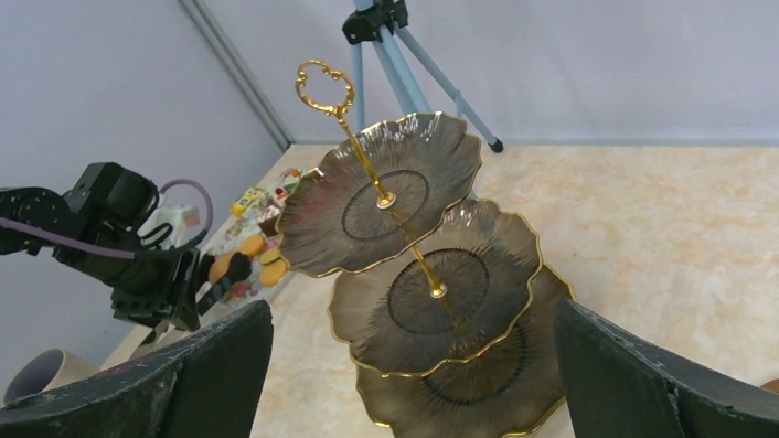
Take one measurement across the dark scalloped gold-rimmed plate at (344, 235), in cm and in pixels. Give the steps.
Actual size ≈ 16.3 cm
Edge pixels: (285, 258), (464, 133)
Apparent size = √((464 - 285)² + (258 - 133)²) = 218 px
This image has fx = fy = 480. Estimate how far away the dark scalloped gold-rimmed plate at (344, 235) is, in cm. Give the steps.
Depth = focal length × actual size / apparent size = 480 × 16.3 / 218 = 35.9 cm
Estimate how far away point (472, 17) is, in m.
0.664
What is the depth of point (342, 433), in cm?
52.3
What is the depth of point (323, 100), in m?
0.921
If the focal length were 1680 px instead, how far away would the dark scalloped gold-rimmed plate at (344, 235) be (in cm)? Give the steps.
Depth = focal length × actual size / apparent size = 1680 × 16.3 / 218 = 125.6 cm
